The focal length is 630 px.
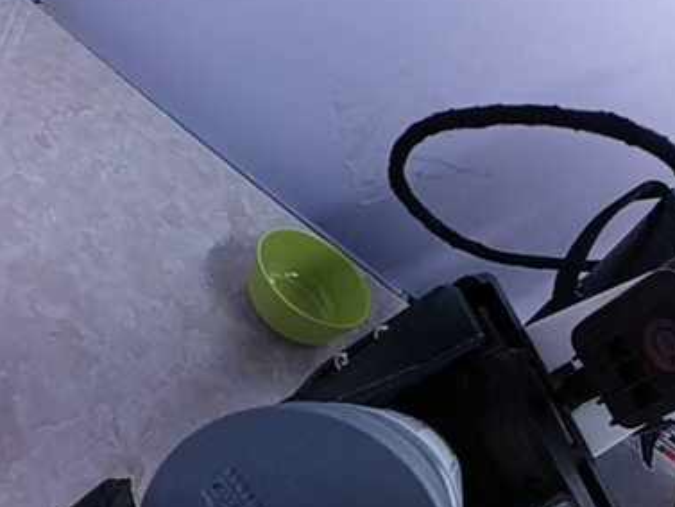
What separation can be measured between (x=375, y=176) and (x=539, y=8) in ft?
0.89

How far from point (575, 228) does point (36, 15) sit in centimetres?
68.2

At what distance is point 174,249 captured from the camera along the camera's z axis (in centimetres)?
53.9

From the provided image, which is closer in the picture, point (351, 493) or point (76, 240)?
point (351, 493)

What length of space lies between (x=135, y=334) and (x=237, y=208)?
0.22m

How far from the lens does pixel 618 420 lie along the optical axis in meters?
0.16

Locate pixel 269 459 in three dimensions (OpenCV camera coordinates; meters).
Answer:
(-0.010, 0.030, 0.089)

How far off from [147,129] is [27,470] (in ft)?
1.32

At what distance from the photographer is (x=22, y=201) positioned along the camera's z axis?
46.7cm

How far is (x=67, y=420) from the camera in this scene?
0.37 m

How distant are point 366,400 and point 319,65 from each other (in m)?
0.59

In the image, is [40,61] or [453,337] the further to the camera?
[40,61]

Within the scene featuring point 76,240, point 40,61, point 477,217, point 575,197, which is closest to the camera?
point 76,240

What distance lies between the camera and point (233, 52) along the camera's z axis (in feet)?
2.37

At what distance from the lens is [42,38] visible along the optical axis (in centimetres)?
63.7

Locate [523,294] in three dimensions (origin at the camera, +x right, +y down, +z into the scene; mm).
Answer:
(228, 53, 757)

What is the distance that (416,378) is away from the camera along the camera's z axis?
0.588 feet

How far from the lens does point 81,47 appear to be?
67.0 cm

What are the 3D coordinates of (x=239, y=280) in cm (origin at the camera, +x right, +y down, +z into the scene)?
(-8.8, 2.4, 56.4)

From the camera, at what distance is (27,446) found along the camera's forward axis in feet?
1.11

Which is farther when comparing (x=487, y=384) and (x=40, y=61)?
(x=40, y=61)

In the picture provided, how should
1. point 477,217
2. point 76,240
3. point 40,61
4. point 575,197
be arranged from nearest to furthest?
1. point 76,240
2. point 40,61
3. point 575,197
4. point 477,217

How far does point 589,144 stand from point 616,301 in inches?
21.58
